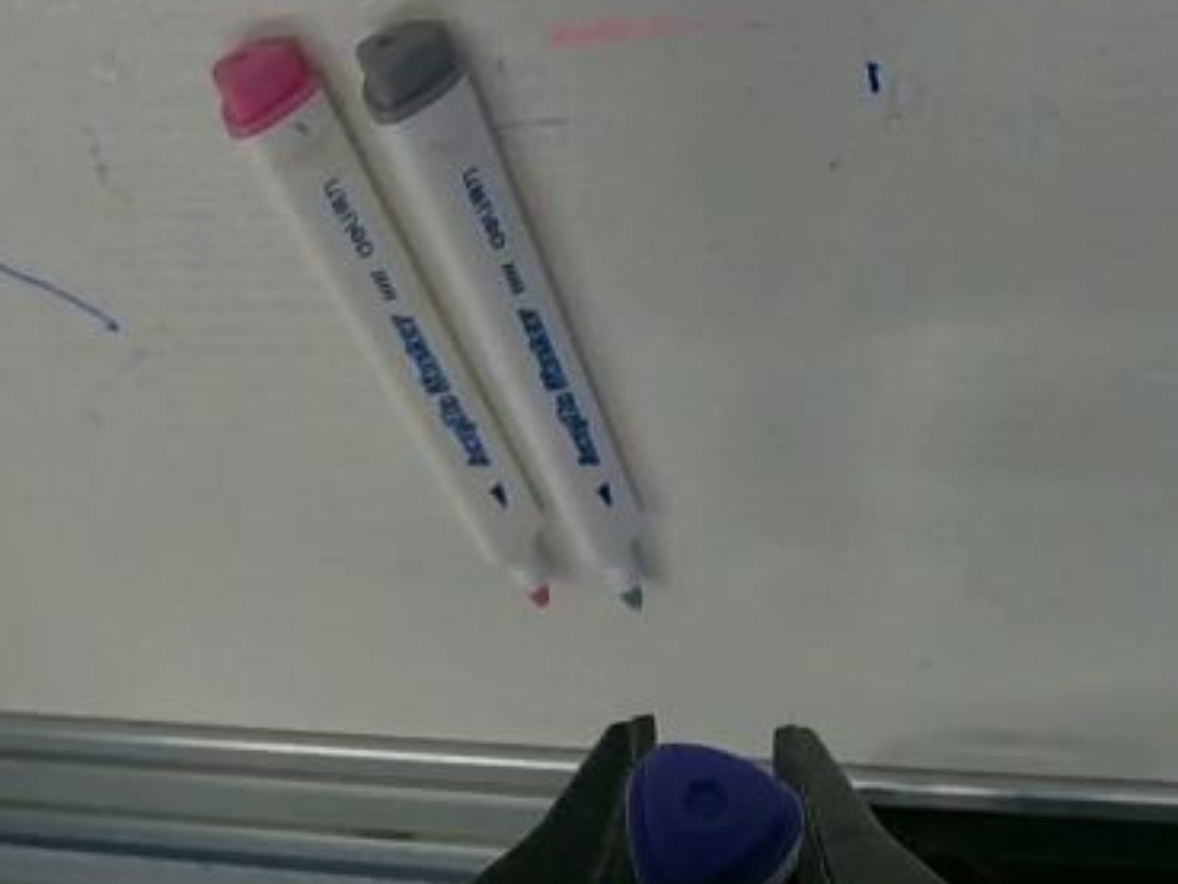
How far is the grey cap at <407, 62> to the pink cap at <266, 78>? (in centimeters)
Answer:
2.0 cm
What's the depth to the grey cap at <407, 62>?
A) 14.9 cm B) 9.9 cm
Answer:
A) 14.9 cm
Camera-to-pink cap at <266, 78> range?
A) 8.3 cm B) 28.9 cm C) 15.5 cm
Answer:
C) 15.5 cm
